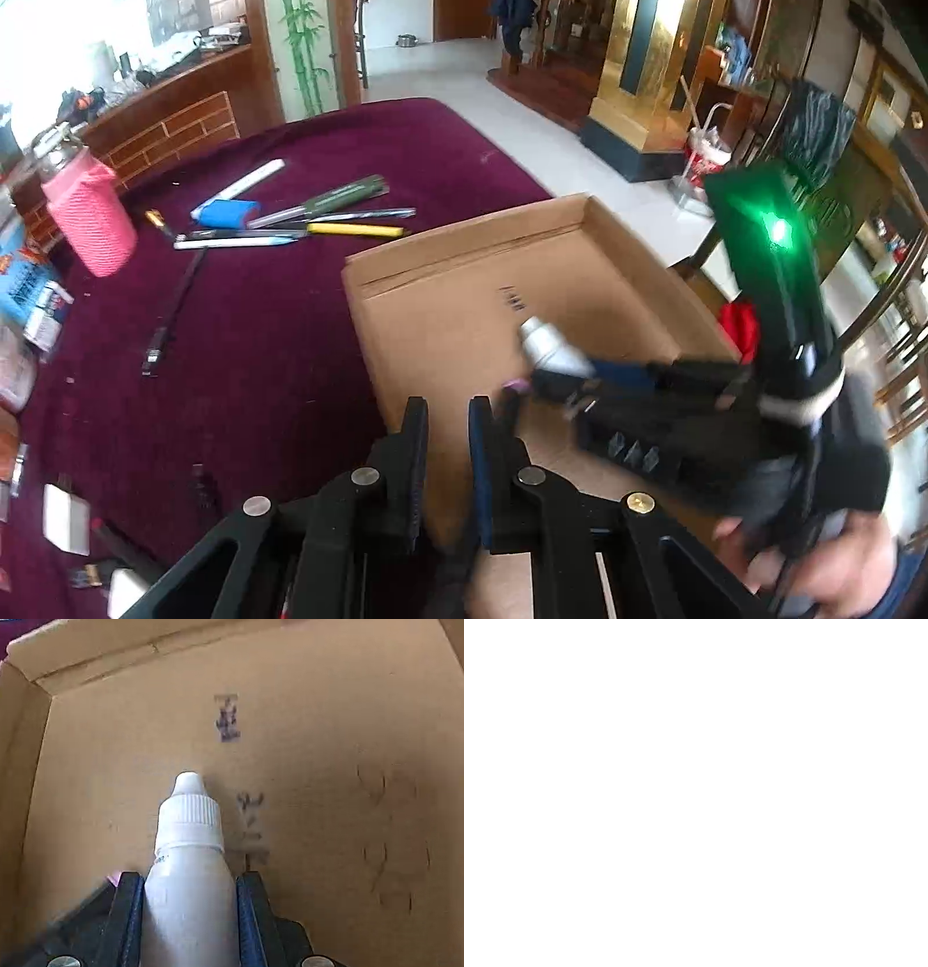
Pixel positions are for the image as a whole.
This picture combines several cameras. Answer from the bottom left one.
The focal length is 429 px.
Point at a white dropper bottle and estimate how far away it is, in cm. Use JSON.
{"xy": [191, 894], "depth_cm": 10.4}
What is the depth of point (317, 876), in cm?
12.3
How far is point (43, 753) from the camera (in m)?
0.20
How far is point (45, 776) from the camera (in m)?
0.19
